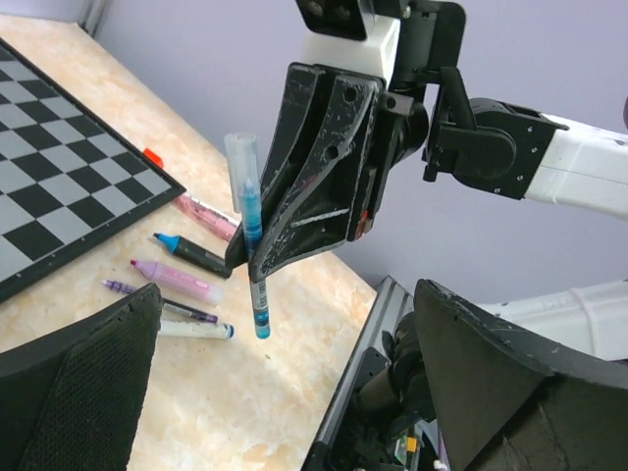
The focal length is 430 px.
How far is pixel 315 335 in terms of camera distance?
53.1 cm

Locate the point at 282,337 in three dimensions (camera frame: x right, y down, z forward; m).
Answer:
(-0.037, 0.118, 0.492)

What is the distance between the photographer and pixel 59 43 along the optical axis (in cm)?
64.2

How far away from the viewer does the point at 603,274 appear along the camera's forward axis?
2.155 ft

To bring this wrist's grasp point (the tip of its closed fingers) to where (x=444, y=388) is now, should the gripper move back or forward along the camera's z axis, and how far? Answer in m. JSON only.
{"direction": "back", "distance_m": 0.026}

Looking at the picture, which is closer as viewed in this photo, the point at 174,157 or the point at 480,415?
the point at 480,415

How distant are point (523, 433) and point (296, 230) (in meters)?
0.18

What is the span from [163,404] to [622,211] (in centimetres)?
38.5

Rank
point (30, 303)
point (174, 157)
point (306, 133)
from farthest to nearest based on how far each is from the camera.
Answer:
point (174, 157), point (30, 303), point (306, 133)

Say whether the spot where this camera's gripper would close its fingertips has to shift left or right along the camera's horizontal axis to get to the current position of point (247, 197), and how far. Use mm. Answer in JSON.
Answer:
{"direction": "left", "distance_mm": 23}

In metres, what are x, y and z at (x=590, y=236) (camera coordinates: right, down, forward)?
(0.408, 0.002, 0.646)

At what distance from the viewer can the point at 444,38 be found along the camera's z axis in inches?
11.53

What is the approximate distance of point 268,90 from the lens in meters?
0.72

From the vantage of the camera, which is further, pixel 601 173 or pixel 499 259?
pixel 499 259

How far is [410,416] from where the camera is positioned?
433 millimetres

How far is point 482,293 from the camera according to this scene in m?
0.73

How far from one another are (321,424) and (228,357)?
0.392 ft

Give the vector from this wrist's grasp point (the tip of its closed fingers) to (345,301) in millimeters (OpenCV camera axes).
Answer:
(55, 78, 479)

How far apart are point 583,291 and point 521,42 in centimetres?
37.6

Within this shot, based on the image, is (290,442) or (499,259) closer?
(290,442)

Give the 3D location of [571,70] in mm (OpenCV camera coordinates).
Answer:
(344, -221, 581)

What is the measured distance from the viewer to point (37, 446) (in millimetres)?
71

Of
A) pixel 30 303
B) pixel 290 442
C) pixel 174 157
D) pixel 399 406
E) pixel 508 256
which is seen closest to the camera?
pixel 30 303

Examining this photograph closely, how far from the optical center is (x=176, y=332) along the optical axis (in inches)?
15.38

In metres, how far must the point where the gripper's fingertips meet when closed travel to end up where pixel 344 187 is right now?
0.12

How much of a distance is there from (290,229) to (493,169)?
6.18 inches

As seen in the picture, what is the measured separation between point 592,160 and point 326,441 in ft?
1.10
